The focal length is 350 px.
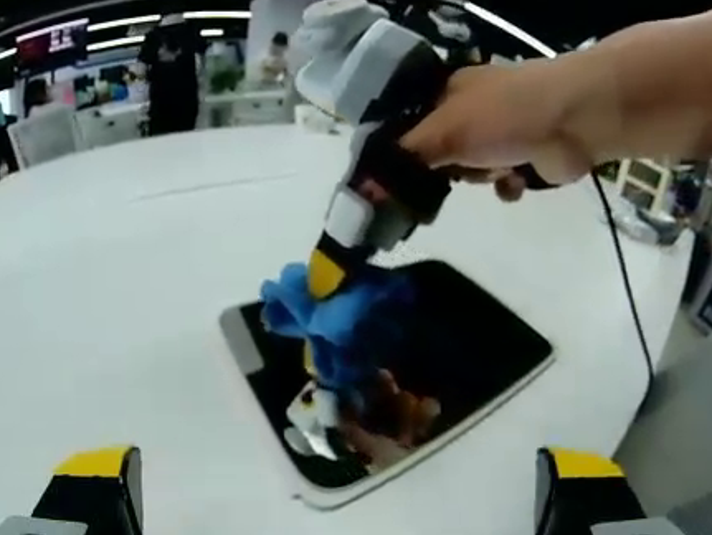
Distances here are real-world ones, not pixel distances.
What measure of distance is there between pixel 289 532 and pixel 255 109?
9.862 feet

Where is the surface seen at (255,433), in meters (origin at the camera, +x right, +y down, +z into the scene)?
(-0.055, 0.092, 0.174)

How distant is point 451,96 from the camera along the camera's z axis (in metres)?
0.159

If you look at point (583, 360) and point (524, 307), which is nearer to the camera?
point (583, 360)

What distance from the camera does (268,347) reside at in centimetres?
22.9

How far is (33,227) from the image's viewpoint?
1.186ft

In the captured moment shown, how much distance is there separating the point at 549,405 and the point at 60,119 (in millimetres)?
2583

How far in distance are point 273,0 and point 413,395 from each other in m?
6.387

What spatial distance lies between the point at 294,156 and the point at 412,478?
698 millimetres

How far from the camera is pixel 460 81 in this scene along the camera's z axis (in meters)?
0.159

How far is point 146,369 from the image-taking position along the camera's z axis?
0.649 feet

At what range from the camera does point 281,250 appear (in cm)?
35.7

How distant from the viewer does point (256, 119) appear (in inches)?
105.00

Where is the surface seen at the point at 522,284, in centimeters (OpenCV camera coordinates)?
(18.7, 1.6, 36.1)

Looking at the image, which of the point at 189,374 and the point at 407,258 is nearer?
the point at 189,374

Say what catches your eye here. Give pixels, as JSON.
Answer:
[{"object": "mirror", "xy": [443, 347]}]

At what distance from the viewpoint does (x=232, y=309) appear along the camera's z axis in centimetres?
25.9

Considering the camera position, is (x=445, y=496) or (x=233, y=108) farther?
(x=233, y=108)
